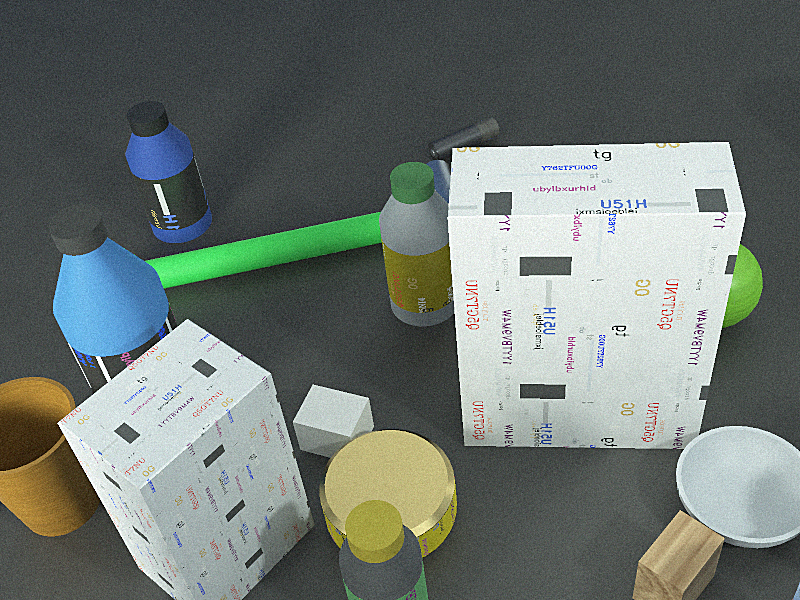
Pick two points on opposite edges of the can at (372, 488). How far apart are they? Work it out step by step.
Real size: about 8.5 cm
Opposite edges: (320, 483), (456, 498)
Size in pixels = sqrt((456 - 320)^2 + (498 - 483)^2) = 137 px
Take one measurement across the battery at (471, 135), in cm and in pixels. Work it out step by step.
Real size: about 6.7 cm
Opposite edges: (430, 153), (497, 125)
Size in pixels = sqrt((497 - 430)^2 + (153 - 125)^2) = 73 px
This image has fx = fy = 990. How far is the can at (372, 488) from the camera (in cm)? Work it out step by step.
Depth = focal length * real size / size in pixels = 990 * 8.5 / 137 = 61.4 cm
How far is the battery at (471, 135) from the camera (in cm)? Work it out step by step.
Depth = focal length * real size / size in pixels = 990 * 6.7 / 73 = 90.9 cm
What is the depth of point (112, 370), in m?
0.606
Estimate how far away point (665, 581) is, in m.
0.546
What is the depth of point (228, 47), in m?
1.052
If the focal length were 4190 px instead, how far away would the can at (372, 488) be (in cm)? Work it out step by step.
Depth = focal length * real size / size in pixels = 4190 * 8.5 / 137 = 260.0 cm
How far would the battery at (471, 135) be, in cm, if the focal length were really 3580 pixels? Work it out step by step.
Depth = focal length * real size / size in pixels = 3580 * 6.7 / 73 = 328.6 cm
